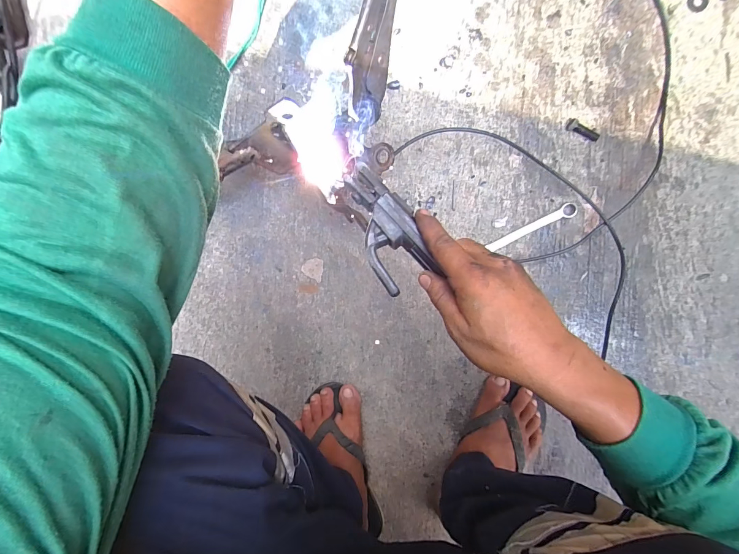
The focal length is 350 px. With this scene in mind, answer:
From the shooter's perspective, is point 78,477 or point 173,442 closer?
point 78,477

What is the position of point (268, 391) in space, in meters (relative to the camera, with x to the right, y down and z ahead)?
(-0.159, 0.182, 0.548)

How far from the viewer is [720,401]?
0.528 m

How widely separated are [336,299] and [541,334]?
335mm

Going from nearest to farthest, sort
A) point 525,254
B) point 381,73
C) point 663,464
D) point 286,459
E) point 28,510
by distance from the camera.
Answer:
point 28,510 → point 663,464 → point 286,459 → point 381,73 → point 525,254

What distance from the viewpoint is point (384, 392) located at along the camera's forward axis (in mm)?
537

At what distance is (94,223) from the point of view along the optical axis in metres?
0.169

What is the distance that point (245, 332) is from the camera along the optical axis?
0.544 metres

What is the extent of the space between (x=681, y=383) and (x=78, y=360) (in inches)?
28.18

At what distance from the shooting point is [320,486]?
0.363 meters

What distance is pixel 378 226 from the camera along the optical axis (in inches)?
12.26

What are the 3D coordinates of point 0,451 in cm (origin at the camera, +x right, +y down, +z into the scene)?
(-12.9, 6.1, 12.1)

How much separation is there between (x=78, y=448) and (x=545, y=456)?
591 mm

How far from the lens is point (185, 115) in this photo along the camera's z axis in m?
0.183

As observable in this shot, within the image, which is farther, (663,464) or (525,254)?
(525,254)

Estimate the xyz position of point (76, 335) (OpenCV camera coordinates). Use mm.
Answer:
(-130, 26, 154)

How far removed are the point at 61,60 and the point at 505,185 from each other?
500mm

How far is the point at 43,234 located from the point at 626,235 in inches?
25.51

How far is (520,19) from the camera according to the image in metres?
0.514

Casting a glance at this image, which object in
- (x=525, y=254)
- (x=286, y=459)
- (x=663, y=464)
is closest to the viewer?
(x=663, y=464)

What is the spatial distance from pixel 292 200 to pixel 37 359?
0.420 metres

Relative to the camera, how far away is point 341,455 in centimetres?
48.9

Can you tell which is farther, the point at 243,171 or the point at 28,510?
the point at 243,171
